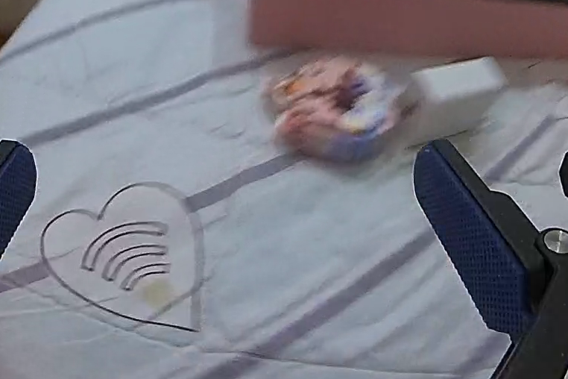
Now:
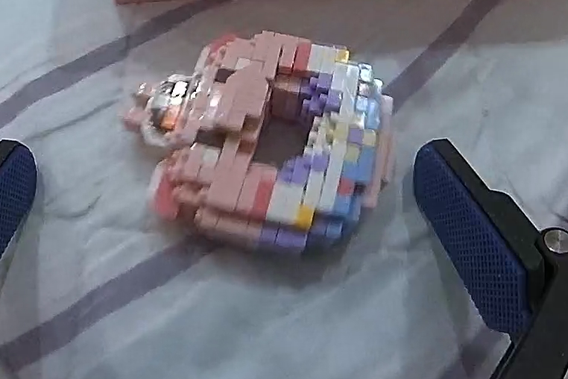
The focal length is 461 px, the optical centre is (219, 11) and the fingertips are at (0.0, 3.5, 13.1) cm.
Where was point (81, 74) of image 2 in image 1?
[233, 72]
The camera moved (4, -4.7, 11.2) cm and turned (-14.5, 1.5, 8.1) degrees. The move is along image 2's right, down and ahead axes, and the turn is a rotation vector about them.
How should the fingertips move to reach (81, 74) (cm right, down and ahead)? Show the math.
Match in image 1: (233, 72)
Lens distortion: small
Without the rotation = (233, 72) rotated by (14.5, -1.5, -8.1) degrees = (221, -47)
Parallax in x = 221 - 81 = 140 px
Pixels from centre = 221 - 219 = 2 px
Depth = (focal length * move right - pixels from centre * move ahead) / parallax = (461 * 4 - 2 * 11.2) / 140 = (1844 - 22.4) / 140 = 1821.6 / 140 = 13.0 cm
Right of the camera ~ -4.1 cm
Down from the camera ~ 1.8 cm
Offset = (right, down, depth) - fingertips = (-4.1, 1.8, 13.0) - (0.0, 3.5, 13.1) = (-4.1, -1.7, -0.1) cm
Between the fingers? maybe
